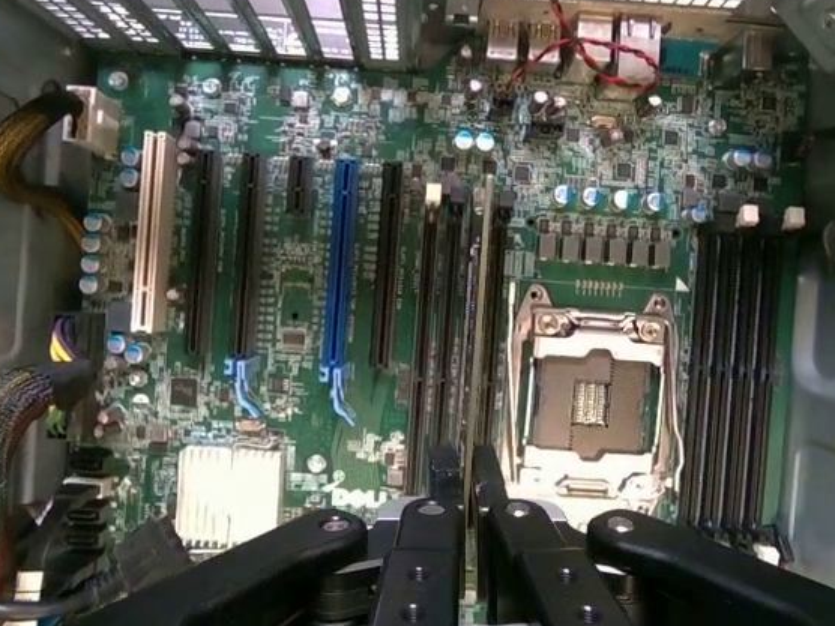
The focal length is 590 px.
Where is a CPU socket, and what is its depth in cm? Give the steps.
Pixel: (592, 403)
Opposite edges: (508, 402), (670, 414)
Size in pixels = √((670 - 508)² + (414 - 402)²) = 162 px
Real size ≈ 7.4 cm
Distance from the camera = focal length · real size / size in pixels = 590 · 7.4 / 162 = 27.0 cm
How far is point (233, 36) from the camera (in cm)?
24.2
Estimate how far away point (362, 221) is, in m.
0.265
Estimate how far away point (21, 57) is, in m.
0.224
